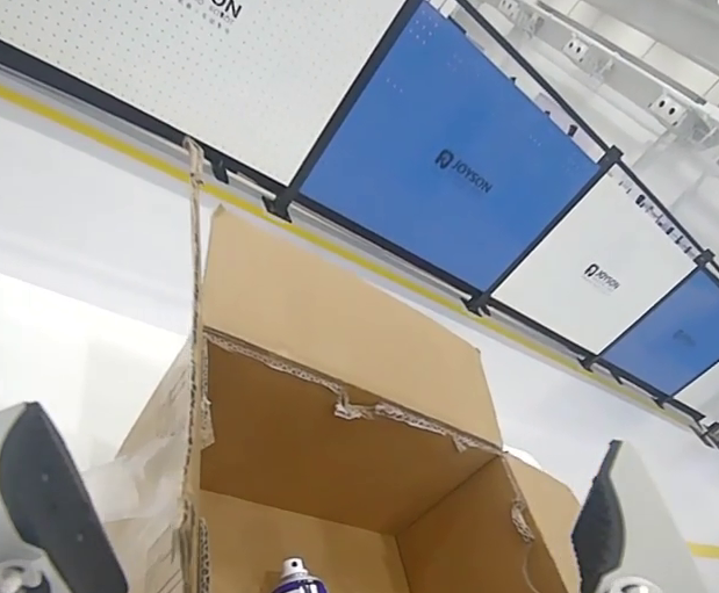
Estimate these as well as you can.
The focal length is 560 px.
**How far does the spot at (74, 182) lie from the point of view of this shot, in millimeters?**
1940

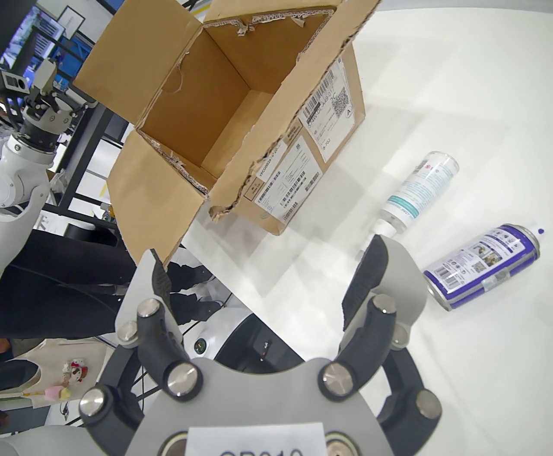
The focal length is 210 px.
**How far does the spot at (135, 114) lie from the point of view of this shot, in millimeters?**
381

